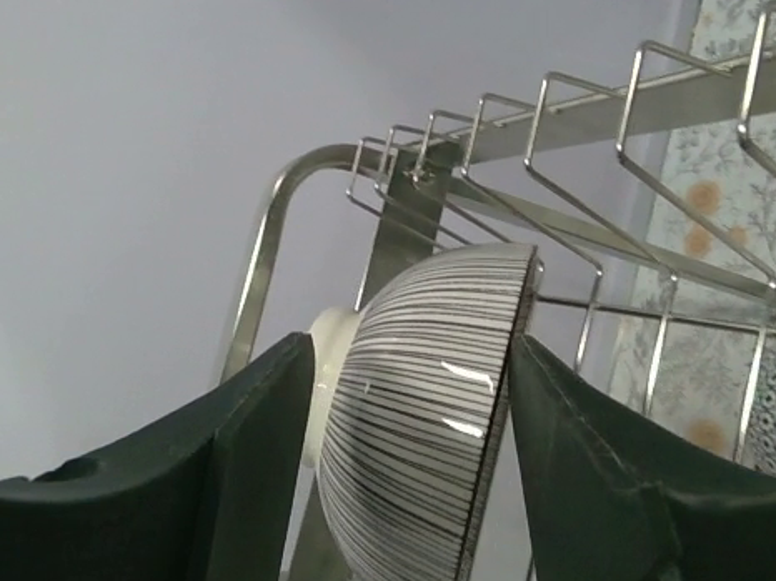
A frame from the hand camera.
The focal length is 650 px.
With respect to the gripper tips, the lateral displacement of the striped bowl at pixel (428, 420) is 0.5 cm right.
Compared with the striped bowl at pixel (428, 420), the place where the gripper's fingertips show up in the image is higher.
